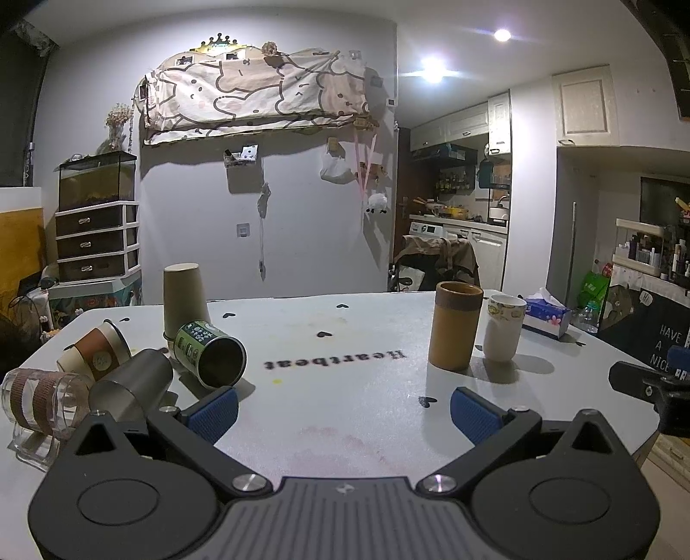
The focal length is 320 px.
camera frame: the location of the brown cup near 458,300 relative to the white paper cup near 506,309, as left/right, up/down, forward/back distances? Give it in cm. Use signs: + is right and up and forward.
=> (-8.6, 1.2, -1.8)
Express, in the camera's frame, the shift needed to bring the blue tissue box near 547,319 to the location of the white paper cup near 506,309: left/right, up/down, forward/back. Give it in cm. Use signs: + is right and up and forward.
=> (-17.1, 1.7, -12.6)
